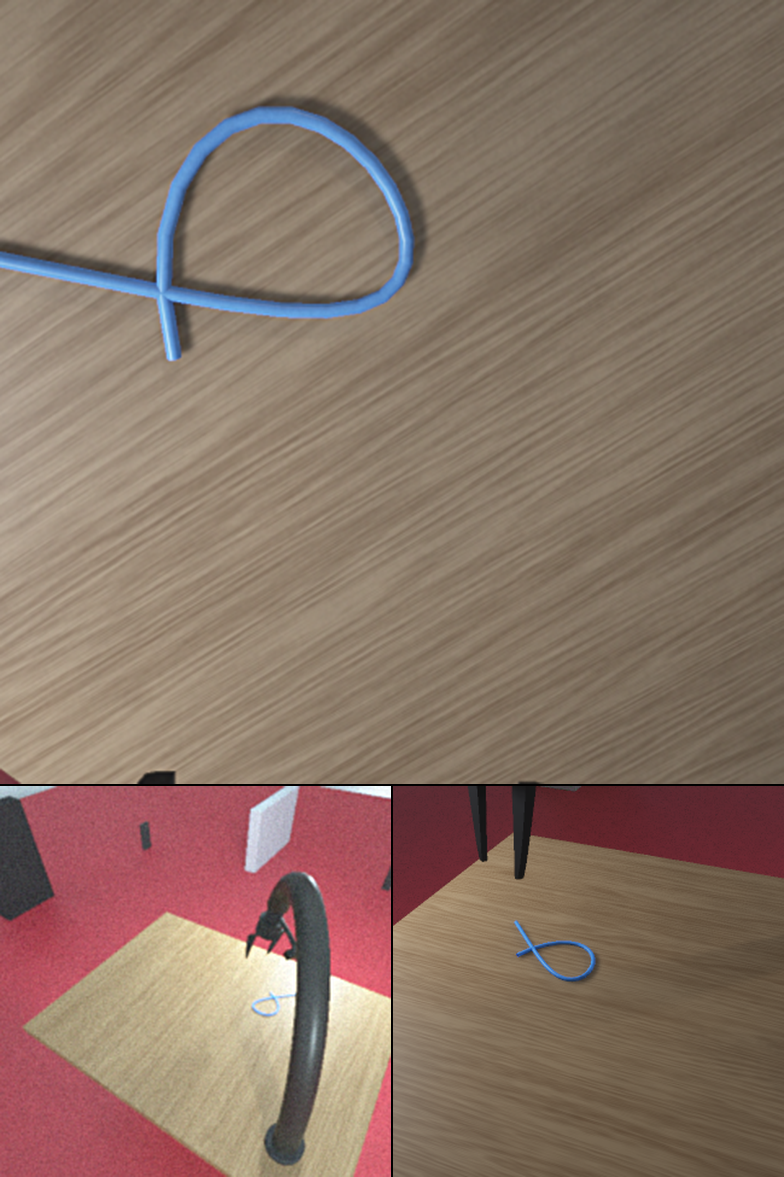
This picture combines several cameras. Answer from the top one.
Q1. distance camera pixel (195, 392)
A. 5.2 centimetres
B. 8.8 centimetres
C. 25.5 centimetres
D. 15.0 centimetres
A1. C. 25.5 centimetres

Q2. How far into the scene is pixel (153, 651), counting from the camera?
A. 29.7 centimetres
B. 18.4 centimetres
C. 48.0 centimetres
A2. A. 29.7 centimetres

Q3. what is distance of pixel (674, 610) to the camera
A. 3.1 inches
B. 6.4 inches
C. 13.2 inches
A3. C. 13.2 inches

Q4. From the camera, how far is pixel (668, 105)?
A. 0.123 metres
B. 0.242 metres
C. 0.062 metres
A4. B. 0.242 metres

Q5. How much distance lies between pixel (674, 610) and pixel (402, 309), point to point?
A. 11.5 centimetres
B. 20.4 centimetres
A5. B. 20.4 centimetres

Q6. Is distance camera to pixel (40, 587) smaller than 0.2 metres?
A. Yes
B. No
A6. B. No

